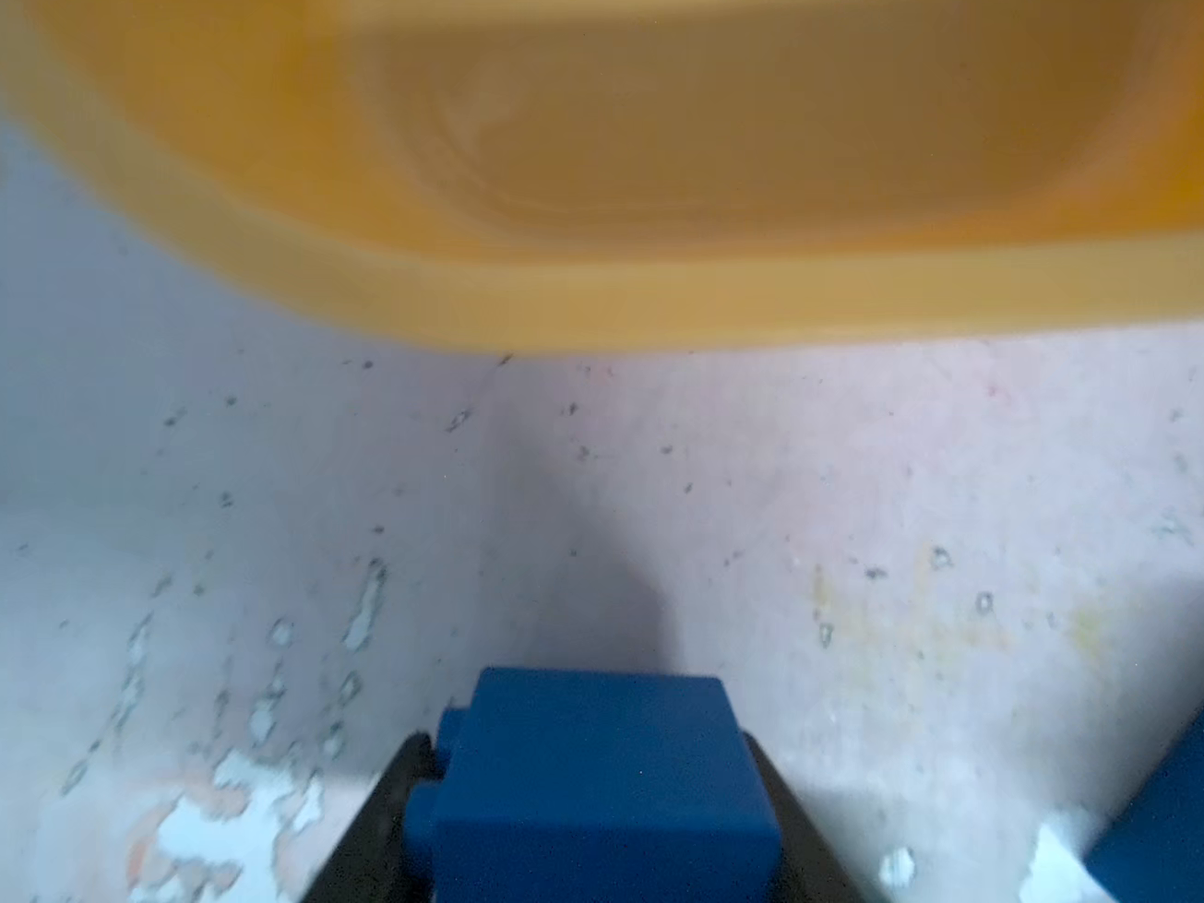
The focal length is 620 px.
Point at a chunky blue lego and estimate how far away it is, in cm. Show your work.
Pixel: (601, 797)
Opposite edges: (419, 785), (763, 785)
Size in pixels = 763 - 419 = 344 px
Physical size: about 4.1 cm
Depth = focal length * physical size / size in pixels = 620 * 4.1 / 344 = 7.4 cm
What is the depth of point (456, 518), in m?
0.11
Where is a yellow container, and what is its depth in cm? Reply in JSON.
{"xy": [515, 70], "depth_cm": 10.4}
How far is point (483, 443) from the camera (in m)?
0.11
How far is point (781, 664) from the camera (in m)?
0.11
